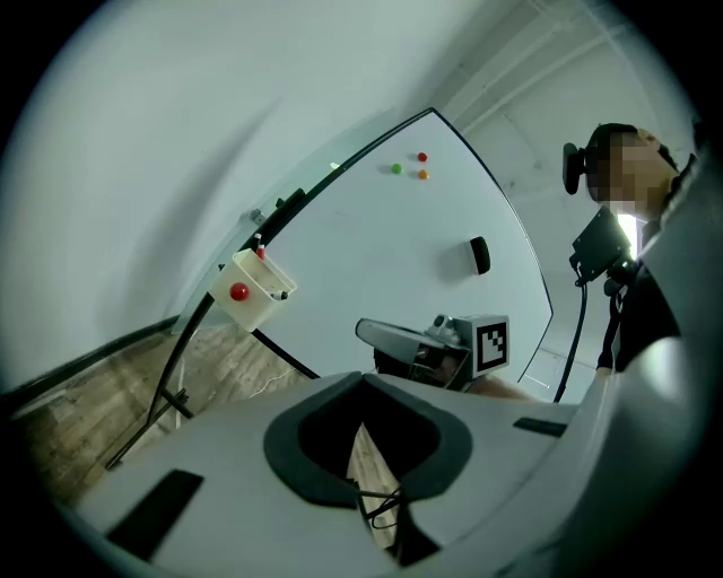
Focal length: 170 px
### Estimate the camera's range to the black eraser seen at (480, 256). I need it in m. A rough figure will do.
0.44 m.

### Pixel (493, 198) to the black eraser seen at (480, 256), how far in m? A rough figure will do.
0.27 m.

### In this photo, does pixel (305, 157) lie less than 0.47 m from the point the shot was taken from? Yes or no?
No.

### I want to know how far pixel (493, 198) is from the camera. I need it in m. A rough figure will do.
0.48 m.

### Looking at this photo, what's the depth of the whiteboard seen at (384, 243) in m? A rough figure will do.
0.41 m.

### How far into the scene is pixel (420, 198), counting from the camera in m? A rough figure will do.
0.42 m.

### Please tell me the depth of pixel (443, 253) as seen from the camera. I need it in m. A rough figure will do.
0.45 m.

